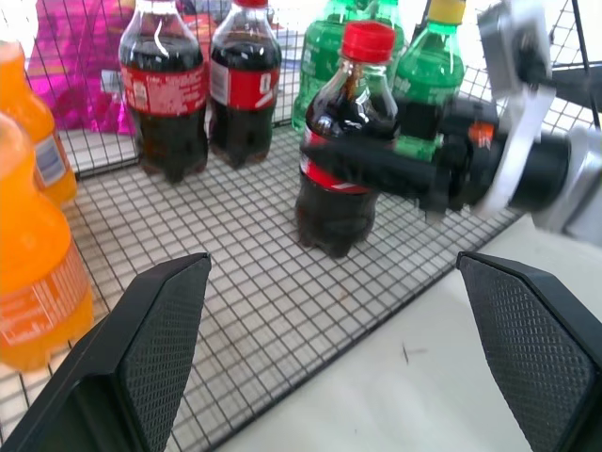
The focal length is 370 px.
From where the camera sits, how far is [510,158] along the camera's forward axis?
0.609ft

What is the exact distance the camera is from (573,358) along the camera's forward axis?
0.062 m

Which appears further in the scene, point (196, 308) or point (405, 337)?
point (405, 337)

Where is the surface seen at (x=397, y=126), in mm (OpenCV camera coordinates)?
(61, -64, 234)

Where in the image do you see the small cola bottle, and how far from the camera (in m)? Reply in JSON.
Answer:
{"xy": [335, 216], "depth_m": 0.261}

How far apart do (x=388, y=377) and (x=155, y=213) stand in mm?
214

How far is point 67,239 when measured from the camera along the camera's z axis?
17.7 centimetres

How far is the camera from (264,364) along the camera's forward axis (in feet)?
0.709

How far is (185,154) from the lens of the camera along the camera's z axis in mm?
314

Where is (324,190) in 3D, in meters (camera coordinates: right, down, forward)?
(0.015, -0.025, 0.249)

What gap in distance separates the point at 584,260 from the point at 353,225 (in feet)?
0.721

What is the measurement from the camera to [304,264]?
280 millimetres

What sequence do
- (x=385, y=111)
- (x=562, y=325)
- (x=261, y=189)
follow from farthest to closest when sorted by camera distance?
(x=261, y=189)
(x=385, y=111)
(x=562, y=325)

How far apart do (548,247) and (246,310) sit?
0.273 meters

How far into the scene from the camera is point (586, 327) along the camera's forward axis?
6.4cm

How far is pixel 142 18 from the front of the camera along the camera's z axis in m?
0.257

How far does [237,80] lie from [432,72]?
16.2cm
